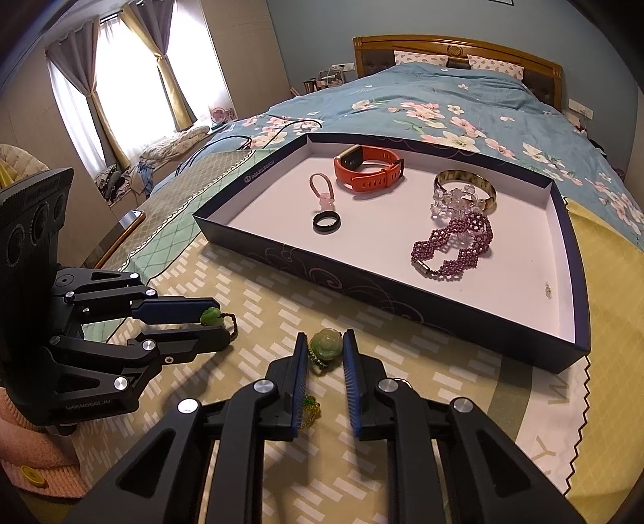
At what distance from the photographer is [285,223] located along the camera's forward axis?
0.210m

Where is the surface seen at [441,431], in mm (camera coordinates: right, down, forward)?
(38, 49, 62)

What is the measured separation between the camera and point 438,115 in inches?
20.65

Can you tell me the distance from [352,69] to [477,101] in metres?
1.609

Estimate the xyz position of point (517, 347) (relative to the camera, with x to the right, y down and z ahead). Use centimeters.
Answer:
(9.9, 3.5, 9.4)

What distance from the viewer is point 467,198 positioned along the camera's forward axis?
164 millimetres

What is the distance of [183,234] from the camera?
0.798ft

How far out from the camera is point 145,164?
1.511 meters

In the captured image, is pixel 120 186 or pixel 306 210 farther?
pixel 120 186

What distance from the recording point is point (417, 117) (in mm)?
476

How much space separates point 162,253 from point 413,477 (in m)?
0.282

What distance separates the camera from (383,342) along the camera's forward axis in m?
0.129

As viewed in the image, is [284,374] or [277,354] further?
[277,354]

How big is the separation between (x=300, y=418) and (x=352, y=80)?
268.5cm

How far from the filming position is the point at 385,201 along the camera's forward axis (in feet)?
0.671

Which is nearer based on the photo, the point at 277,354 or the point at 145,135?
the point at 277,354

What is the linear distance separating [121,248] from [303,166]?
0.926 ft

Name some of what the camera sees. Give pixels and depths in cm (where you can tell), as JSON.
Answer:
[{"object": "small green-and-gold ring", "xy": [310, 407]}, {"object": "dark blue tray", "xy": [442, 315], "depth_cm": 11.1}, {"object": "pale green jade ring", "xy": [325, 348]}, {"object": "curtained window", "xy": [129, 81]}, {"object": "green bead ring", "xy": [211, 317]}]
